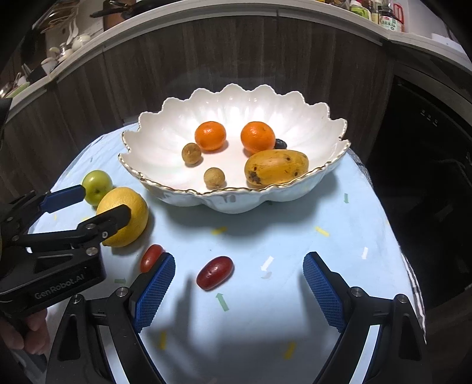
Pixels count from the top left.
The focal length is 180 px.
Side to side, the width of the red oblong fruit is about 0.020 m.
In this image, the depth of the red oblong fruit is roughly 0.133 m.
